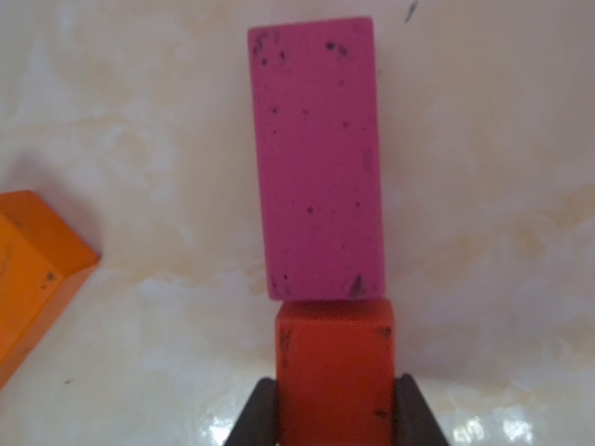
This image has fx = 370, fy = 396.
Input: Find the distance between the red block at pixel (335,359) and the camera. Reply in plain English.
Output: Close to 0.088 m.
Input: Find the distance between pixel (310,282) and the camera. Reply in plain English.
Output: Close to 0.091 m.
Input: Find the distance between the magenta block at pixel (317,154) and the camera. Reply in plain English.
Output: Close to 0.085 m.
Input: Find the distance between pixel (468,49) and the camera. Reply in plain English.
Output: Close to 0.087 m.
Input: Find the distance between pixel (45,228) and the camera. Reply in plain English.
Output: Close to 0.108 m.
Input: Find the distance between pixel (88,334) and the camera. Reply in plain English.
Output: Close to 0.121 m.
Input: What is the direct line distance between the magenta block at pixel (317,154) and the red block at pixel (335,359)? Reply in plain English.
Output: Around 0.044 m, point to point.
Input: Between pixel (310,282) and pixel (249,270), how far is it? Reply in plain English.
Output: Best guess: 0.025 m.
